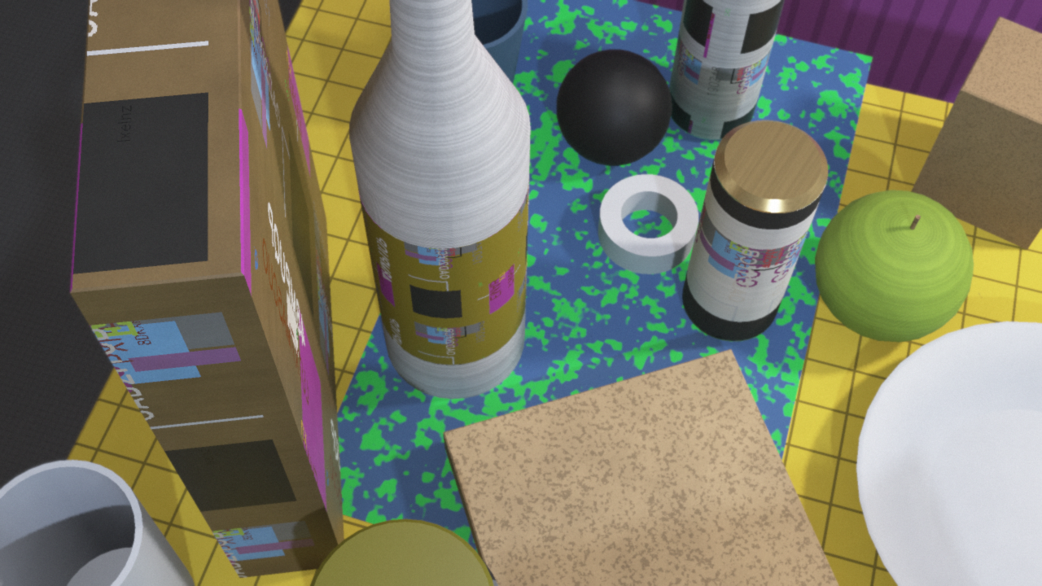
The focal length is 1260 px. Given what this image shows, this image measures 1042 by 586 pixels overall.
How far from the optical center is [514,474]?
24.73 inches

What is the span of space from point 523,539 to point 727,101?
280mm

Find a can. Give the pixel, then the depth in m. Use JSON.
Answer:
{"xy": [752, 228], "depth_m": 0.591}

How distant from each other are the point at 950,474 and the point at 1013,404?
5.6 centimetres

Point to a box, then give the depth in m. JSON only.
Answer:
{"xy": [213, 266], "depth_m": 0.384}

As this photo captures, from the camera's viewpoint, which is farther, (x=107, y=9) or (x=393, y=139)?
(x=393, y=139)

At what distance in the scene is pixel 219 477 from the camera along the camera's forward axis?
0.512m

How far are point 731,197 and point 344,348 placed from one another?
9.11 inches

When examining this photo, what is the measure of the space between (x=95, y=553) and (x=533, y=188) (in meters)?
0.311

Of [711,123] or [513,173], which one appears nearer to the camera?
[513,173]

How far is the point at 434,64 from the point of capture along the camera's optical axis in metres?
0.472

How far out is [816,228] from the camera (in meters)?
0.728

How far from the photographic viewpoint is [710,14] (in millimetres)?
668

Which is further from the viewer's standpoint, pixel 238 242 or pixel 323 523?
pixel 323 523

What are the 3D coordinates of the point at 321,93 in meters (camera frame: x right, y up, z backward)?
(-0.122, 0.123, -0.775)

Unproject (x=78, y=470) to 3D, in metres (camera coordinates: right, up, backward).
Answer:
(-0.188, -0.075, -0.538)

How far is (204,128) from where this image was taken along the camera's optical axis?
0.410 m

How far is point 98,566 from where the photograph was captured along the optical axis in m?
0.620

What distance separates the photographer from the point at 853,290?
2.119 ft
